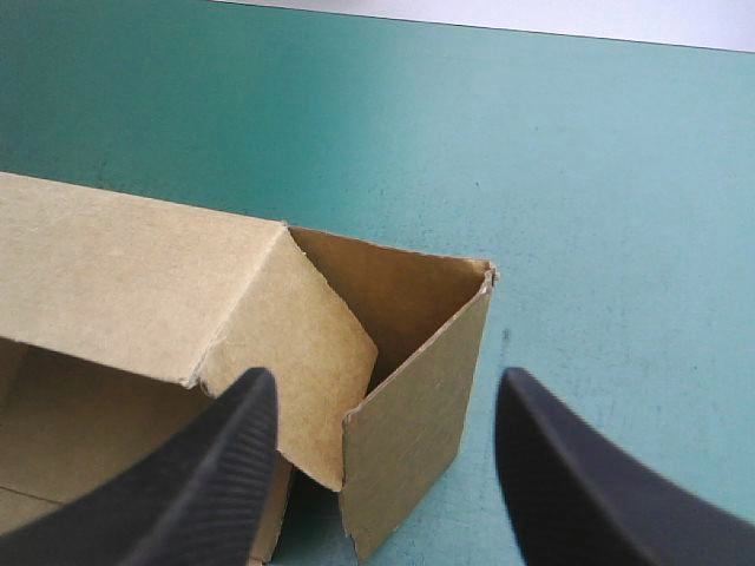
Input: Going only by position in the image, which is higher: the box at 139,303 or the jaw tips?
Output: the box at 139,303
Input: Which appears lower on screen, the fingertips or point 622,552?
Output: point 622,552
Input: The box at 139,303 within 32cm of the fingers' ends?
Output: yes
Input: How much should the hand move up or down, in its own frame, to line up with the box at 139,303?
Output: 2.7cm down
